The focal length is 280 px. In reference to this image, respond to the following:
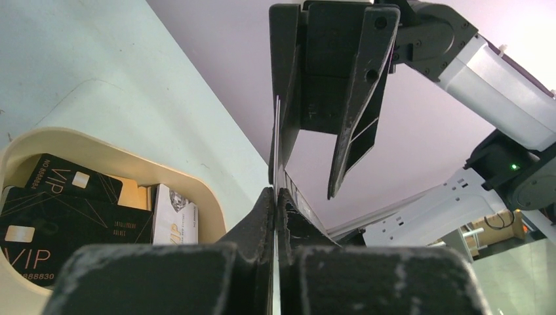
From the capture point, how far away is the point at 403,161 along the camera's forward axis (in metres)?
0.746

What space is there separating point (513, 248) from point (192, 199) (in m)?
4.124

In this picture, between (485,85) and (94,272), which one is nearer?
(94,272)

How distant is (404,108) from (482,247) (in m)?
3.420

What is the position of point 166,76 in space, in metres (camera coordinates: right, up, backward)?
(-0.164, 0.118, -0.405)

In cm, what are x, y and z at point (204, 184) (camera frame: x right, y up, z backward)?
(-7.7, -2.7, -29.1)

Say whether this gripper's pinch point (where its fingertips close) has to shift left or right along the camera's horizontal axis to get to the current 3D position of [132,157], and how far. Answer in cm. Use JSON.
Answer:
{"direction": "left", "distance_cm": 11.3}

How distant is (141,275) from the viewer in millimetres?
31

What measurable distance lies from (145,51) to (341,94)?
30.3cm

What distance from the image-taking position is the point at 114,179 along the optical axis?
21.4cm

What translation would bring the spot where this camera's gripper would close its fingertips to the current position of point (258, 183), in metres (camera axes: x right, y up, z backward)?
(-0.039, -0.031, -0.403)

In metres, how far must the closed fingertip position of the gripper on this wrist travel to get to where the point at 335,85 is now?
0.108

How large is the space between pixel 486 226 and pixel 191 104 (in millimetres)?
3575

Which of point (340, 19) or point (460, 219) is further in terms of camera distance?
point (460, 219)

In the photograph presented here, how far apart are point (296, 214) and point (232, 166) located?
0.387 m

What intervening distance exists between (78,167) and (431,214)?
0.436 metres

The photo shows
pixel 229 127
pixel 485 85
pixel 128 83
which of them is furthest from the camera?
pixel 229 127

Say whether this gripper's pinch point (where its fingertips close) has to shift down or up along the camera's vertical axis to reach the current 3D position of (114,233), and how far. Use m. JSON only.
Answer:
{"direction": "down", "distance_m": 0.033}

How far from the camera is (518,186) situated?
350 mm

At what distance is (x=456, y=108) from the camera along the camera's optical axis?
2.158 ft

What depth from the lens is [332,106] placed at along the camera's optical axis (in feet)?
0.737

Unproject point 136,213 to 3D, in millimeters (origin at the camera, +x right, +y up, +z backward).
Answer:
(-105, -41, -206)

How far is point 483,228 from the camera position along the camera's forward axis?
3002 millimetres

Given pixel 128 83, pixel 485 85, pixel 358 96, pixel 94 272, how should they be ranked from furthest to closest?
pixel 128 83 > pixel 485 85 > pixel 358 96 > pixel 94 272

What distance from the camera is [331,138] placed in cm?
70.9

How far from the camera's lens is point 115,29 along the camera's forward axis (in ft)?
1.129
